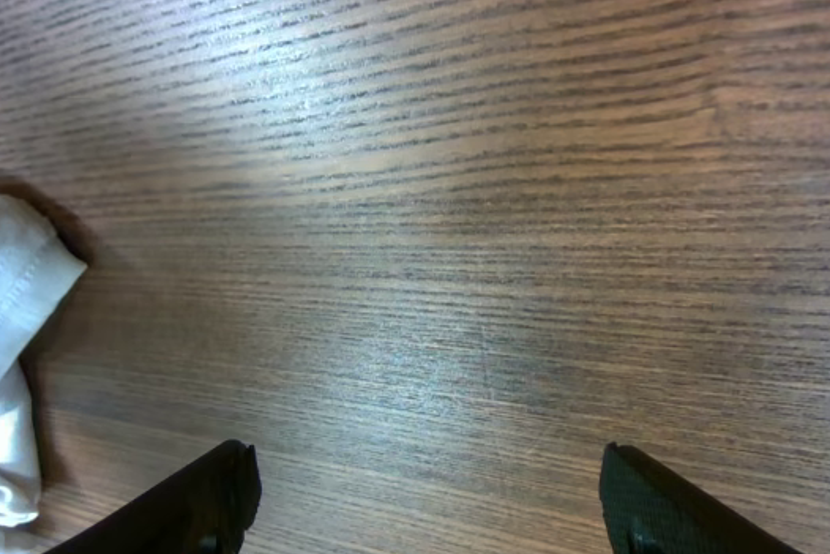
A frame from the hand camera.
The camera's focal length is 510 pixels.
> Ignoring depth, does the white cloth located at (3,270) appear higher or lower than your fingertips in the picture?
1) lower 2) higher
2) higher
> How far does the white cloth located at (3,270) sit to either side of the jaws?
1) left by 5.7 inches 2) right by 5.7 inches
1) left by 5.7 inches
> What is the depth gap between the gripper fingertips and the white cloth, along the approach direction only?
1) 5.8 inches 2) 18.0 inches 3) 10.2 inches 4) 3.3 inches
4) 3.3 inches
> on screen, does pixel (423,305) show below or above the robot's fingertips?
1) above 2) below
1) above
